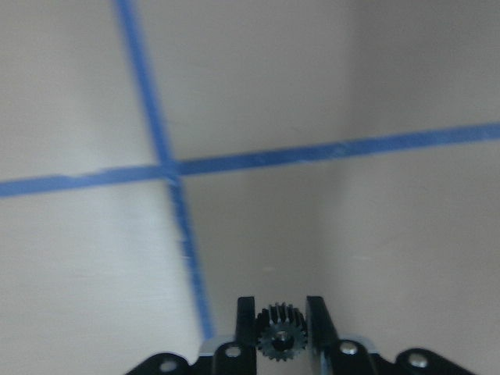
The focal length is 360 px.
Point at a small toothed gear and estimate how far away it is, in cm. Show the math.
Position in the image: (282, 328)
Opposite edges: (280, 305), (283, 359)
Span in pixels = √((283 - 280)² + (359 - 305)²) = 54 px
True span ≈ 2.0 cm
Depth = focal length · true span / span in pixels = 360 · 2.0 / 54 = 13.3 cm
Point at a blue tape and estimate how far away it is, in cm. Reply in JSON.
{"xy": [476, 133], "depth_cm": 21.6}
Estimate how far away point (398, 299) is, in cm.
25.3
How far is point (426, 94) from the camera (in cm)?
20.9
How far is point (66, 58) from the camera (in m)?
0.201
